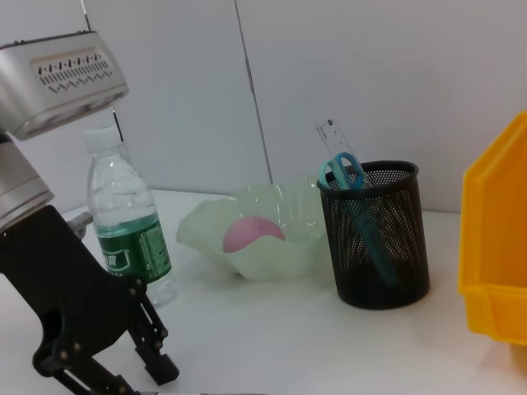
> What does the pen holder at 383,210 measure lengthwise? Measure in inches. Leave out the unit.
5.2
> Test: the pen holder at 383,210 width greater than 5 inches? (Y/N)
N
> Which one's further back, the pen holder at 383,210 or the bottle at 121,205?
bottle
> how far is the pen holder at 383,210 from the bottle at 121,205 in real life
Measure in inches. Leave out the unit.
9.3
